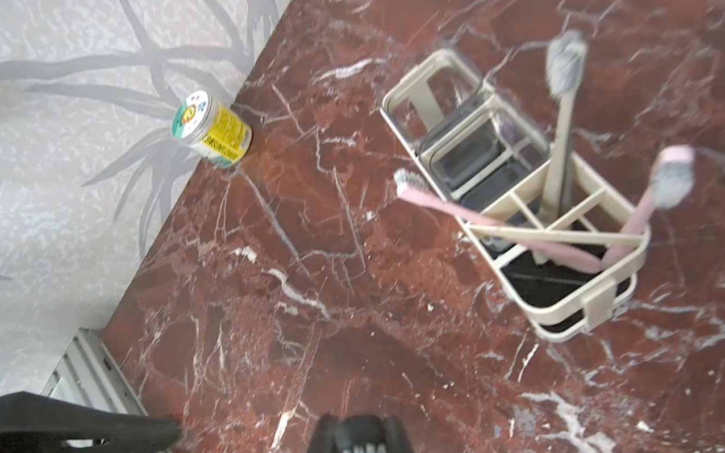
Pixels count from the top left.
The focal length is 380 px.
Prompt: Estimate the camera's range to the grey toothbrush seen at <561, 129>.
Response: 0.22m.

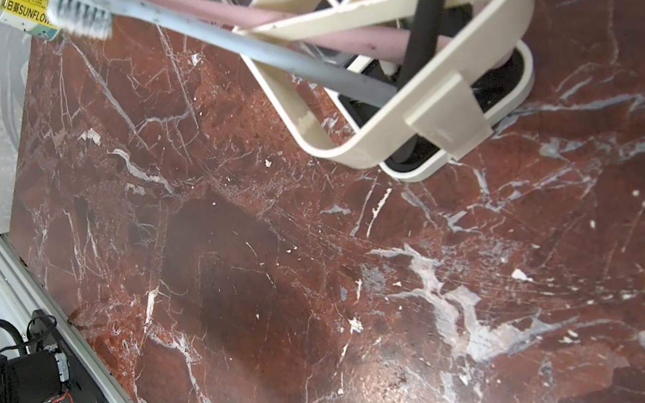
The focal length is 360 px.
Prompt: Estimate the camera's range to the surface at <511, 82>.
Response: 0.20m.

